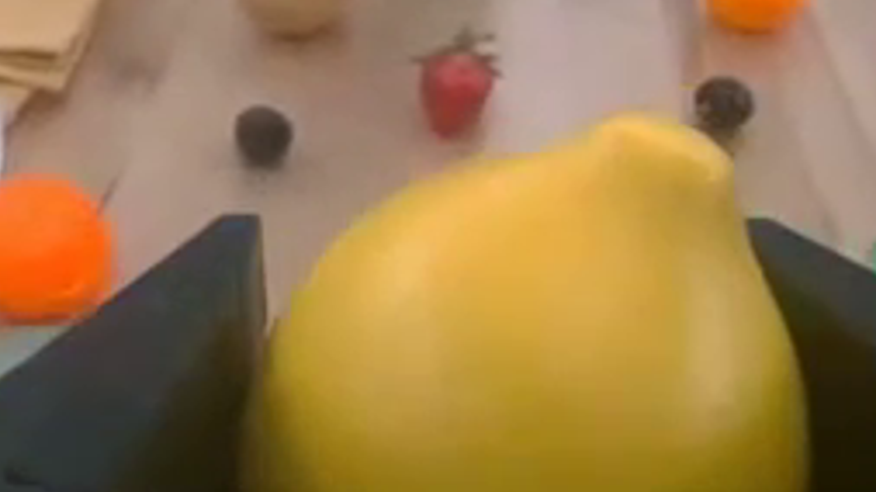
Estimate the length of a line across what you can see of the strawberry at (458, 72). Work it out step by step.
True size ≈ 4.3 cm
Opposite edges: (458, 36), (458, 133)
Size in the image = 133 − 36 = 97 px
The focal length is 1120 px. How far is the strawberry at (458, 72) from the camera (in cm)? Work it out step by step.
Depth = focal length × true size ÷ size in the image = 1120 × 4.3 ÷ 97 = 49.6 cm
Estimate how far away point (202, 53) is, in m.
0.528
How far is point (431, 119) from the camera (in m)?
0.489
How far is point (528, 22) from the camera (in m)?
0.565
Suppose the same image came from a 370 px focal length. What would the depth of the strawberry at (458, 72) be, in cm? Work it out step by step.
Depth = focal length × true size ÷ size in the image = 370 × 4.3 ÷ 97 = 16.4 cm
